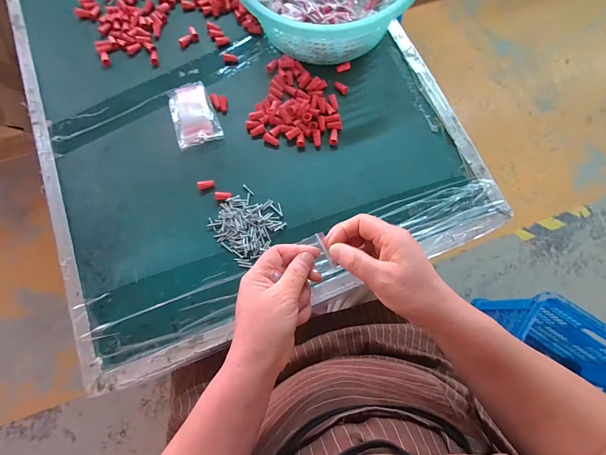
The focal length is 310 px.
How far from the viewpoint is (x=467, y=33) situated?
1529 millimetres

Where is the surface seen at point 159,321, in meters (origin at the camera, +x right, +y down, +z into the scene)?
(-0.187, 0.122, 0.402)

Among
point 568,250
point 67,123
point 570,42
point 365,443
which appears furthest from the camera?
point 570,42

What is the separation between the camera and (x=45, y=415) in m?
1.055

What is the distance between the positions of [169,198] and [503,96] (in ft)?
4.801

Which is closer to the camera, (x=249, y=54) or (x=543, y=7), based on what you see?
(x=249, y=54)

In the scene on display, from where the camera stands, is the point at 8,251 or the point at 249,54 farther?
the point at 8,251

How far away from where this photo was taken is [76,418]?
1.059 m

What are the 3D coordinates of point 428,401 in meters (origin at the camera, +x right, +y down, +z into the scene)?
(0.129, 0.179, 0.319)

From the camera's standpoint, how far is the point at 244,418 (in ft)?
0.856

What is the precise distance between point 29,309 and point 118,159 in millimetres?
1186

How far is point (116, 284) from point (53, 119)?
29.6cm

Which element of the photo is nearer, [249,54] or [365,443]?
[365,443]

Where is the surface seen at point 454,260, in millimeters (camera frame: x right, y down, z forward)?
(589, 129, 1202)

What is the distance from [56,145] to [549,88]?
174.9 cm

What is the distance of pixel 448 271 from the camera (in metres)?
1.196

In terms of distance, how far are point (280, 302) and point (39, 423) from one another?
129.3 centimetres

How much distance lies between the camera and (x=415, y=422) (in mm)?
278

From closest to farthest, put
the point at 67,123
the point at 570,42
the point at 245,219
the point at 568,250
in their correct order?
1. the point at 245,219
2. the point at 67,123
3. the point at 568,250
4. the point at 570,42

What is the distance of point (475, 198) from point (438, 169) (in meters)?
0.065

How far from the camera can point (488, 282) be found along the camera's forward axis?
1.149 m

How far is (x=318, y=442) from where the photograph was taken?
27.0 cm

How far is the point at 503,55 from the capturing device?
54.39 inches
